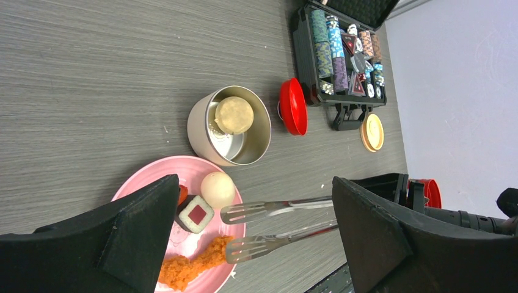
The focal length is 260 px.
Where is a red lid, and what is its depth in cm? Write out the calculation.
Pixel: (292, 118)
Edges: (287, 80), (299, 135)
Apparent size = sqrt((299 - 287)^2 + (135 - 80)^2) = 56 px
Actual size ≈ 9.9 cm
Depth = focal length * actual size / apparent size = 260 * 9.9 / 56 = 46.0 cm
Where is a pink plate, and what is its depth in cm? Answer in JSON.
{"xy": [187, 244], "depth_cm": 36.5}
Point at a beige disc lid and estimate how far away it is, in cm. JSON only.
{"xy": [371, 129], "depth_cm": 75.4}
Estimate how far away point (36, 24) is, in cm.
28.6
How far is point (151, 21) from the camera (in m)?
0.372
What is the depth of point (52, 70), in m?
0.290
